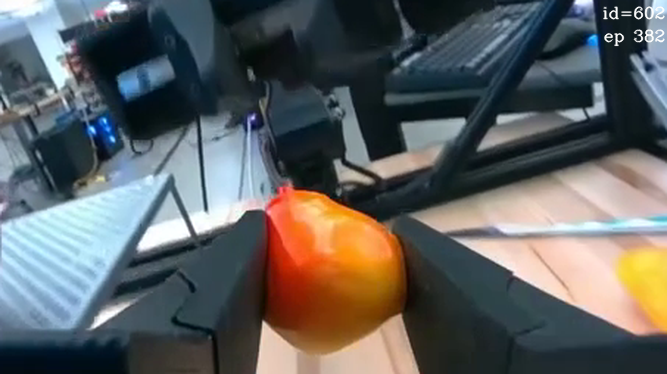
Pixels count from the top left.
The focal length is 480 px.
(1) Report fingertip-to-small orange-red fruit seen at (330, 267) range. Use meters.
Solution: 0.022 m
